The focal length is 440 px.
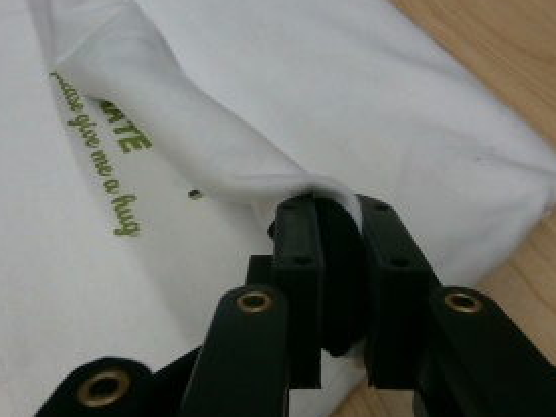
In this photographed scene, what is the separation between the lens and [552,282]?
0.501ft

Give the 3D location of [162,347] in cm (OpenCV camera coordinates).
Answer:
(-3.6, 4.3, 13.8)

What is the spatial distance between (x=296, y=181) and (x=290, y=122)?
0.076 metres

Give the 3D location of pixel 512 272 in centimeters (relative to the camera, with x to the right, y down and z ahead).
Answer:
(8.4, 2.3, 15.5)

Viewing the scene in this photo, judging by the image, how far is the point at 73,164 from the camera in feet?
0.576

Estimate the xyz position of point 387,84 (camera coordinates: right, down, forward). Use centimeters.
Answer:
(4.7, -5.4, 18.9)

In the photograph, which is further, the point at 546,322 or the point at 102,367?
the point at 546,322

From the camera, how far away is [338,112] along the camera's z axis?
7.25 inches

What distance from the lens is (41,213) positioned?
0.540ft

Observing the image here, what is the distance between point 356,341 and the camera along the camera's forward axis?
0.283ft

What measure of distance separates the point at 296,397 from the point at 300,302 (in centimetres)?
4.9

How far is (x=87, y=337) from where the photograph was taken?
0.467 feet

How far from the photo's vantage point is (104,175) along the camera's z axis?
0.173 meters

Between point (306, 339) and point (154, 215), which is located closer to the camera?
point (306, 339)

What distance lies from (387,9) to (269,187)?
5.97 inches

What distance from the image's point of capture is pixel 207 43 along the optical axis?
20.3 centimetres

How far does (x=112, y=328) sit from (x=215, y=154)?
0.067m

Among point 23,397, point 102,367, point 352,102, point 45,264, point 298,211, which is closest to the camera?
point 102,367

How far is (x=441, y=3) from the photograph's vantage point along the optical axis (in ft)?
0.759

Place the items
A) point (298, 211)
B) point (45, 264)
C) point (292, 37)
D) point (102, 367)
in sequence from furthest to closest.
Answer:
point (292, 37) → point (45, 264) → point (298, 211) → point (102, 367)

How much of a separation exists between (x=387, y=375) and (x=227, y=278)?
0.081 metres

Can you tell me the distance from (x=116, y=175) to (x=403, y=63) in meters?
0.131

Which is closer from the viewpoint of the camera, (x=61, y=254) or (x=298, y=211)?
(x=298, y=211)
